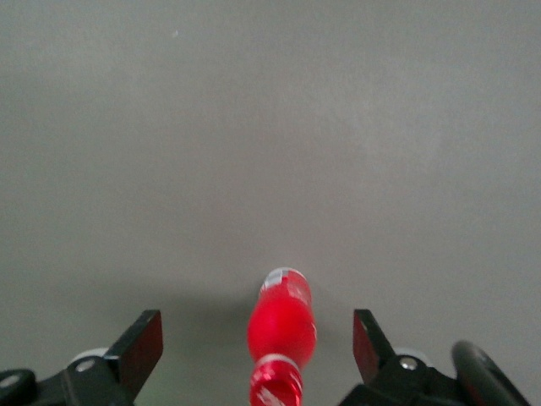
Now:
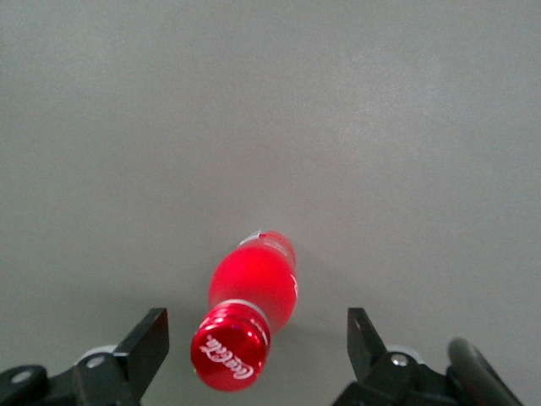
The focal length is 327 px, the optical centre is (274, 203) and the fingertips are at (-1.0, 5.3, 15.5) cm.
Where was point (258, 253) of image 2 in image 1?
[285, 306]
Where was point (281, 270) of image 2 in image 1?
[304, 319]
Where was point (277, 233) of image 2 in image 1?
[295, 273]
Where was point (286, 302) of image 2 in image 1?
[307, 347]
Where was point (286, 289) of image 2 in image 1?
[309, 335]
